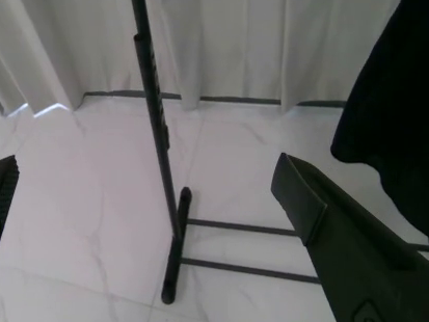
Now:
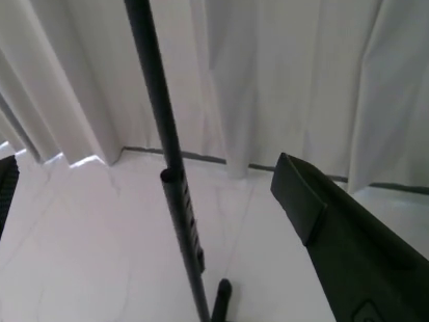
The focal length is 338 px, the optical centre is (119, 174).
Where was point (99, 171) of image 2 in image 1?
[64, 117]
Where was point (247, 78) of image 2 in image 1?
[194, 14]
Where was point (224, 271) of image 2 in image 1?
[185, 182]
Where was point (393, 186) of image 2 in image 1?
[315, 104]
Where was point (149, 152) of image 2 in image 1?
[110, 95]
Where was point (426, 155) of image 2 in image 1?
[337, 73]
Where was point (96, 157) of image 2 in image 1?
[58, 105]
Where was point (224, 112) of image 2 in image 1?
[176, 47]
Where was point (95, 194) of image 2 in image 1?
[62, 137]
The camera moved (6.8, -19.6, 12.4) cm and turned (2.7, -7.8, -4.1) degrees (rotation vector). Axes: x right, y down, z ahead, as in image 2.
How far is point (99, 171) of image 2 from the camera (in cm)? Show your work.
In image 1: (64, 117)
Lens distortion: small
Without the rotation = (64, 117) rotated by (-2.7, 7.8, 4.1) degrees = (114, 132)
Disparity in y = 132 - 171 = -39 px
Pixels from centre = 132 - 174 = -42 px
Depth = (focal length · move down - pixels from centre · move ahead) / disparity = (338 · (-19.6) - (-42) · 12.4) / (-39) = (-6624.8 - (-520.8)) / (-39) = -6104 / (-39) = 156.5 cm
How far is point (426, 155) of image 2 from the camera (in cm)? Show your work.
In image 1: (337, 73)
Lens distortion: too large to triangulate
Depth by eye ≈ 100.2 cm
